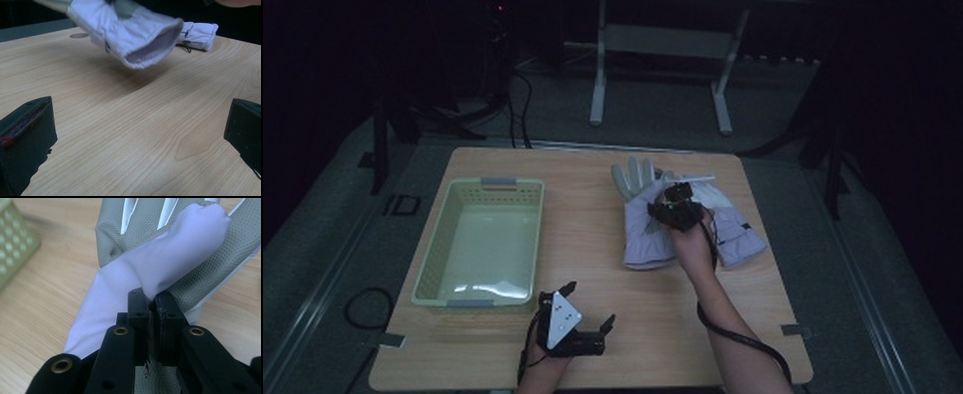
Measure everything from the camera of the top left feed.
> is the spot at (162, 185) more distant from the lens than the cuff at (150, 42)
no
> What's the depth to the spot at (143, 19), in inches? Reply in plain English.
The spot at (143, 19) has a depth from the camera of 8.8 inches.
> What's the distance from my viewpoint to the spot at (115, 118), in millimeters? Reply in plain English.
Measured from the camera, the spot at (115, 118) is 195 millimeters away.
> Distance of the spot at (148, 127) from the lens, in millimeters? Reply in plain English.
The depth of the spot at (148, 127) is 184 millimeters.
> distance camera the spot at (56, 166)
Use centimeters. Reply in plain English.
Looking through the camera, the spot at (56, 166) is about 14.4 centimeters away.
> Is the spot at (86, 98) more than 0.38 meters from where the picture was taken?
no
